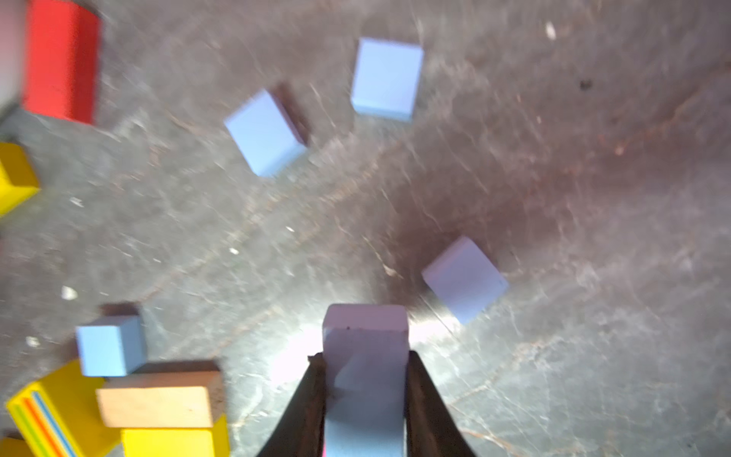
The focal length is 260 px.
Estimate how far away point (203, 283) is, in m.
0.160
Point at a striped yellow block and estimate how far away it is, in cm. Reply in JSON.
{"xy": [64, 405], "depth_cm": 15.2}
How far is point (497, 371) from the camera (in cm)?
14.2
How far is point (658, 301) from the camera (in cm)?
13.0
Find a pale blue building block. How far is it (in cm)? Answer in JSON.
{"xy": [112, 354], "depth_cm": 15.5}
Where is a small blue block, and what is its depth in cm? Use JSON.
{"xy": [389, 61], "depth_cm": 12.3}
